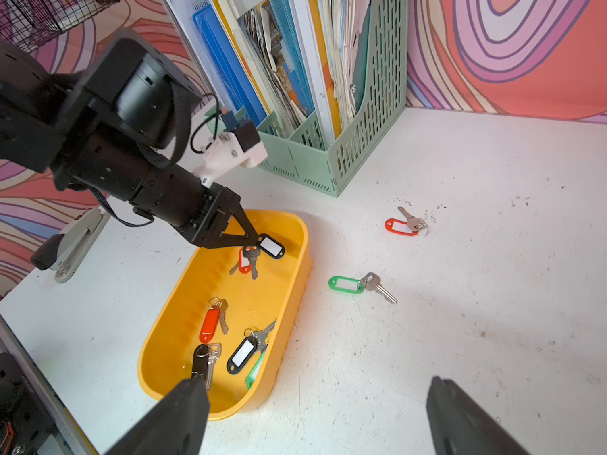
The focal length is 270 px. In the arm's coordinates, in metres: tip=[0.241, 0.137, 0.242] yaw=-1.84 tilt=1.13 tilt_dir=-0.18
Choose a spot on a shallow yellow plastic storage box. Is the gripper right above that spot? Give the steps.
Shallow yellow plastic storage box: at (263, 299)
Where the gripper would land: (367, 441)
Offset right in the picture ≈ -0.135 m
Offset up in the picture ≈ 0.159 m
Picture right, in the arm's axes = (cos(yaw), sin(yaw)) = (cos(-1.84), sin(-1.84)) = (-0.266, -0.964)
Picture up, in the arm's axes = (-sin(yaw), cos(yaw)) = (0.964, -0.266)
Move = offset right × picture right + offset up × picture up = -0.135 × (-0.266, -0.964) + 0.159 × (0.964, -0.266) = (0.189, 0.088) m
New position = tip + move = (0.241, 0.137) + (0.189, 0.088) = (0.430, 0.225) m
Length of the move = √(0.189² + 0.088²) = 0.208 m
Lined up (within 0.02 m)? 0.208 ≥ 0.02, so no
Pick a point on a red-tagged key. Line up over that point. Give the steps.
Red-tagged key: at (395, 225)
Where the gripper would land: (367, 441)
Offset right in the picture ≈ 0.066 m
Offset up in the picture ≈ 0.251 m
Picture right, in the arm's axes = (cos(yaw), sin(yaw)) = (cos(-1.84), sin(-1.84)) = (-0.266, -0.964)
Picture up, in the arm's axes = (-sin(yaw), cos(yaw)) = (0.964, -0.266)
Move = offset right × picture right + offset up × picture up = 0.066 × (-0.266, -0.964) + 0.251 × (0.964, -0.266) = (0.224, -0.130) m
New position = tip + move = (0.241, 0.137) + (0.224, -0.130) = (0.465, 0.007) m
Length of the move = √(0.224² + (-0.130)²) = 0.259 m
Lined up before the move (within 0.02 m)? 0.259 ≥ 0.02, so no
